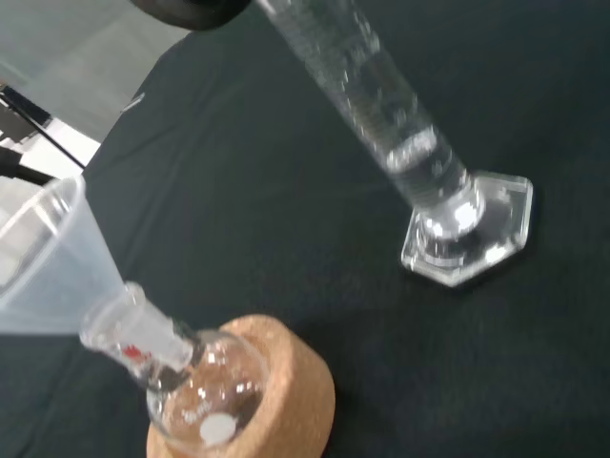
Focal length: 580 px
How far does the camera sit from the small round-bottomed flask near (205, 382)? Give it in centimeters.
Around 22.3 centimeters

What's the depth to the point at (130, 107)? Give it in centimeters.
Around 83.7 centimeters

Which is further off, the point at (77, 357) or the point at (152, 96)?
The point at (152, 96)

The point at (81, 300) is how far from the small round-bottomed flask near (205, 382)? Give it in centimeters.
Around 6.2 centimeters

The point at (8, 60) closer than 100 centimeters to the lens? Return a boolean.
False

For this image, determine the depth of the point at (380, 176). Give it in centimeters.
Around 32.7 centimeters

Tell me the distance from the camera to the point at (81, 300). Give it in centimeters.
Around 18.4 centimeters

Checking: how far is the point at (485, 364) from my camera right now? Give it in centimeters.
Around 20.8 centimeters

